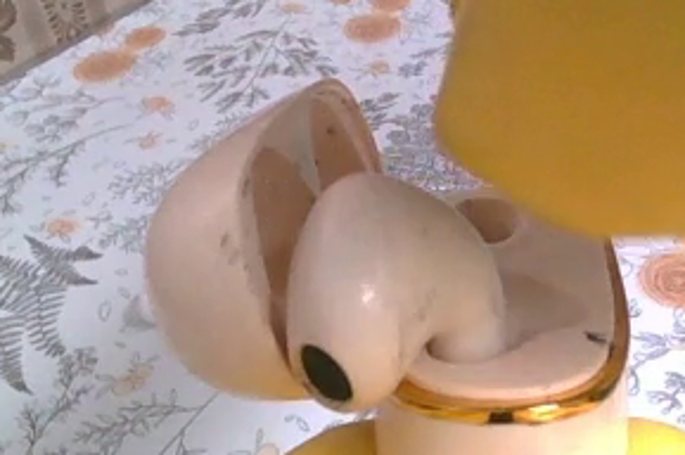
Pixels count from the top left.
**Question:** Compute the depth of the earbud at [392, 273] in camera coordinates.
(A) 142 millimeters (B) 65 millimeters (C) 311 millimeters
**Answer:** B

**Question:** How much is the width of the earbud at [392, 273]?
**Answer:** 17 millimeters

